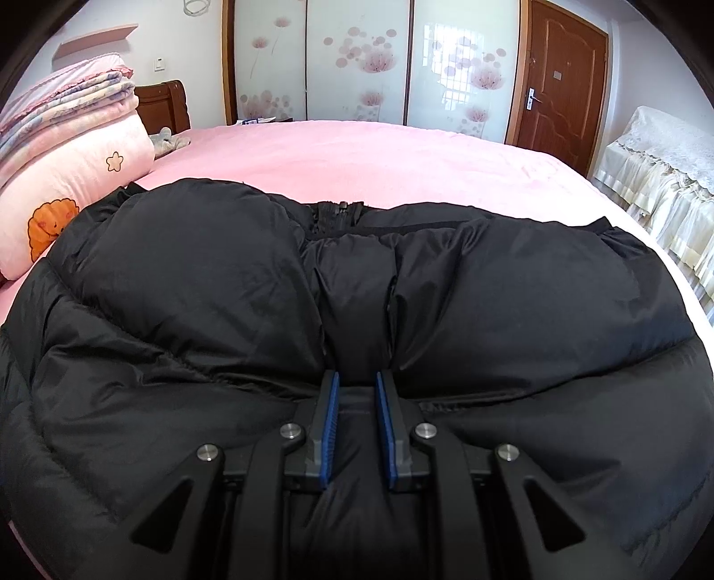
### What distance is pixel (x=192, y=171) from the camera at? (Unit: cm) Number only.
50.8

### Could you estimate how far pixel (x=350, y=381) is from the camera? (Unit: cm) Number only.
12.7

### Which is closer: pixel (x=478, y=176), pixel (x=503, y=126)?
pixel (x=478, y=176)

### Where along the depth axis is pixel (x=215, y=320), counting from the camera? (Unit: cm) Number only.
11.5

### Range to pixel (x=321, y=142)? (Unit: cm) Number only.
63.0

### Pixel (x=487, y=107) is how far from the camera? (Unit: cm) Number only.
123.6

